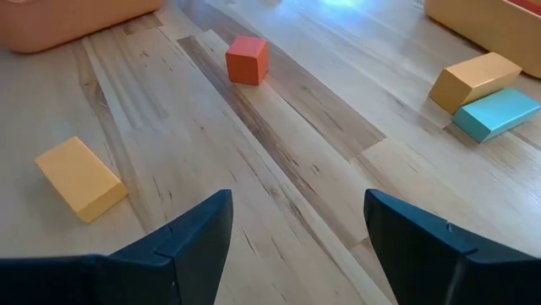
- If this image were mirrored top-to-bottom, would the teal block seen at 504,109 then be to the right or left of the yellow block seen at 90,189?
= right
- Is the yellow block seen at 90,189 most distant from the left or right edge of the photo?
= right
- Turn this photo 90° to the right: does the orange block seen at 247,54 end up above or below the teal block seen at 504,109?
= above
- Cutting away the image from the top down, is the orange block seen at 247,54 gone before the yellow block seen at 90,189?
= yes
- Cropping in from just one edge, from which edge, top or bottom, would the teal block seen at 504,109 survive longer than the yellow block seen at 90,189?
= bottom
